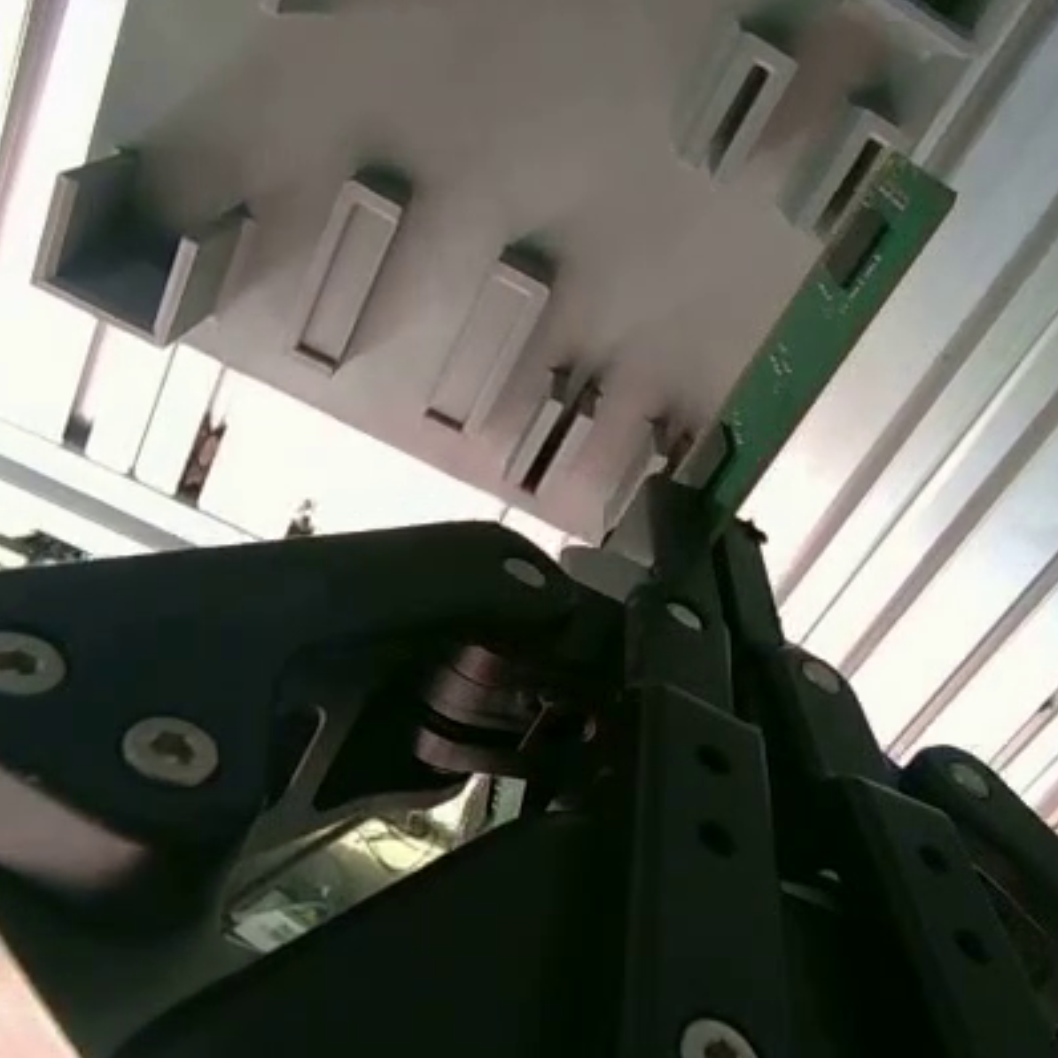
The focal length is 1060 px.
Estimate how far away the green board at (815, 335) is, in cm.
16.0
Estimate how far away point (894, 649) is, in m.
0.391
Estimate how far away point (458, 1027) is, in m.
0.068
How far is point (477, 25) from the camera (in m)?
0.282
